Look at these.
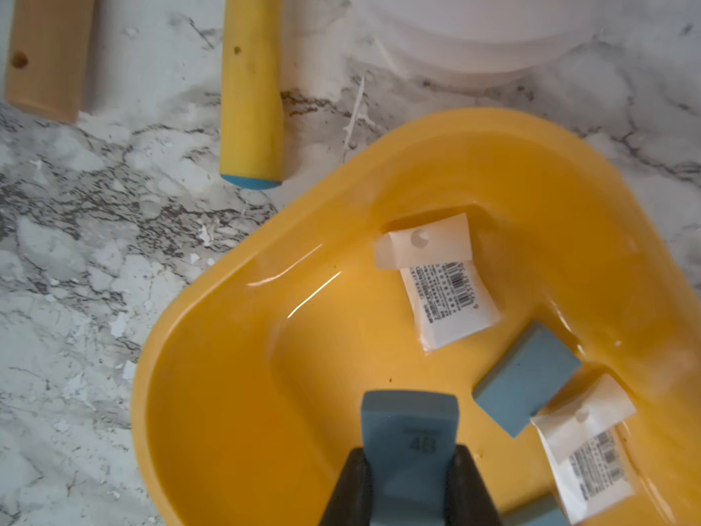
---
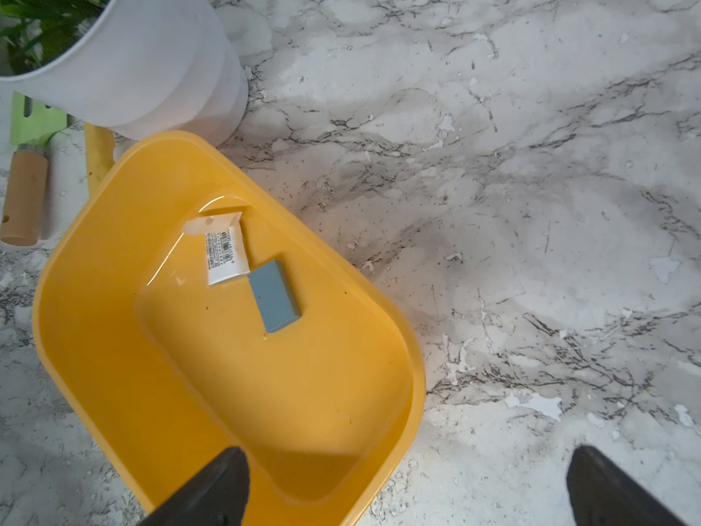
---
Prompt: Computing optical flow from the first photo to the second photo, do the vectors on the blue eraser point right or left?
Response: left

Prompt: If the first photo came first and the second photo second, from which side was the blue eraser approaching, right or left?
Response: right

